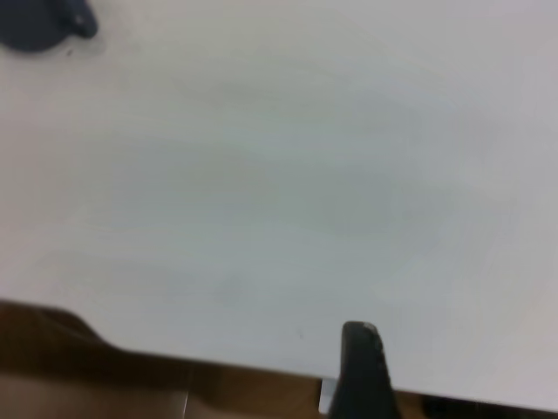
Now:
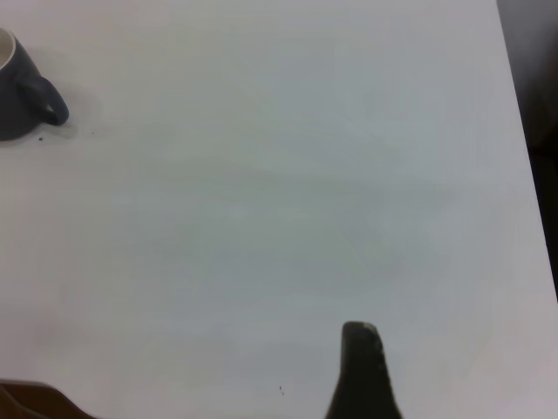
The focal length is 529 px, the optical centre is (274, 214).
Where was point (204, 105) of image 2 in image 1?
[243, 27]
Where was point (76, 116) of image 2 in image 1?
[107, 28]
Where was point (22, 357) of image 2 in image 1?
[45, 278]
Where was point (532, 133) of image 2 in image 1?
out of view
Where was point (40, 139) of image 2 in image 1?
[69, 52]
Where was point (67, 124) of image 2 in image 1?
[97, 37]
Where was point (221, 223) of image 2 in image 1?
[252, 159]
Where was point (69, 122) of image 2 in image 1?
[99, 35]
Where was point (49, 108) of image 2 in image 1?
[78, 20]
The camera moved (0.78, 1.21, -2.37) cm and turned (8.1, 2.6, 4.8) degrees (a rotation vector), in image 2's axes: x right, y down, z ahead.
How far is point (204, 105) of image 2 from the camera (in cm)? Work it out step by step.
Match in image 1: (243, 27)
Lens distortion: small
With the camera's turn undone = (243, 27) rotated by (-8.1, -2.6, -4.8) degrees = (208, 111)
Parallax in y = 111 - 105 = 6 px, too small to triangulate
Estimated depth ~ 58.9 cm
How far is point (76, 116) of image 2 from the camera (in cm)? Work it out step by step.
Match in image 1: (107, 28)
Lens distortion: small
With the camera's turn undone = (107, 28) rotated by (-8.1, -2.6, -4.8) degrees = (75, 121)
Parallax in y = 121 - 116 = 5 px, too small to triangulate
Estimated depth ~ 57.5 cm
